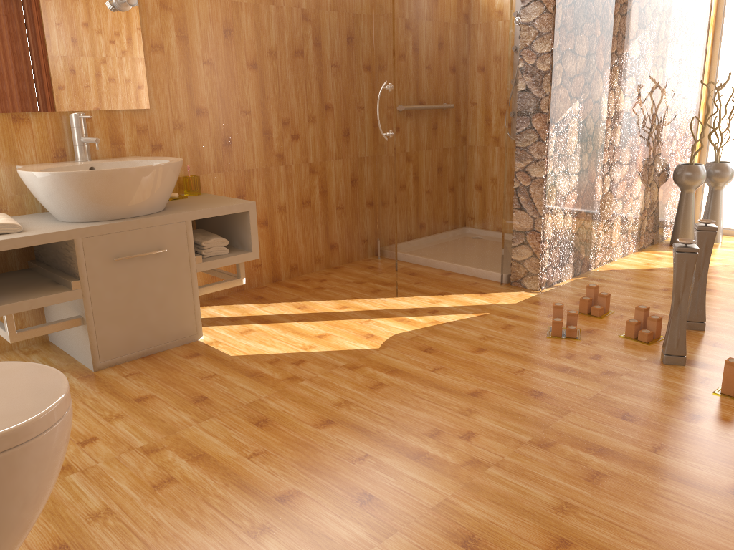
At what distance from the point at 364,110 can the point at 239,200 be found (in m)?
1.32

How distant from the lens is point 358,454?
6.12 feet

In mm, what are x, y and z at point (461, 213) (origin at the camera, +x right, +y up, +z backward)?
(715, 467, -4783)

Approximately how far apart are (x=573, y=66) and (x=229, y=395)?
90.0 inches

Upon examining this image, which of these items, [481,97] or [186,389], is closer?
[186,389]

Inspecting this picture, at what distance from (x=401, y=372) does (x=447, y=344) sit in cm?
34

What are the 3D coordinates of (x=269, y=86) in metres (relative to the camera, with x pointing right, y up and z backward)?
(-0.52, 1.01, -3.40)

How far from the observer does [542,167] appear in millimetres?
3164

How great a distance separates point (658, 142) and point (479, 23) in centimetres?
145

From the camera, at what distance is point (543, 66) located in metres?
3.05

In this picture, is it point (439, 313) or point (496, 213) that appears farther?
point (496, 213)

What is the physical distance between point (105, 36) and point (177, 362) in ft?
4.77

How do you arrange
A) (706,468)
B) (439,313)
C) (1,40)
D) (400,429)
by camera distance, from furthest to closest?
(439,313) > (1,40) > (400,429) > (706,468)

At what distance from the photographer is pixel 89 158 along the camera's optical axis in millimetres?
2747

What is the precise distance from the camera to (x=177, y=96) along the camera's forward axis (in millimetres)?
3049

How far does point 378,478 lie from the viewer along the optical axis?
175 cm

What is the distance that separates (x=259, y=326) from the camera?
295cm

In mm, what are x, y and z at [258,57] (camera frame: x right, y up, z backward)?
(-568, 1138, -3324)

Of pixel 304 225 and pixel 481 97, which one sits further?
pixel 481 97

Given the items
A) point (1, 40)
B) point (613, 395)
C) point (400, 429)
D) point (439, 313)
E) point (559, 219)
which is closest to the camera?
point (400, 429)

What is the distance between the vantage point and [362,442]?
6.33 ft

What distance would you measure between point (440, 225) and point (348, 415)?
273 cm

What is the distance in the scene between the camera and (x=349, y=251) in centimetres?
403
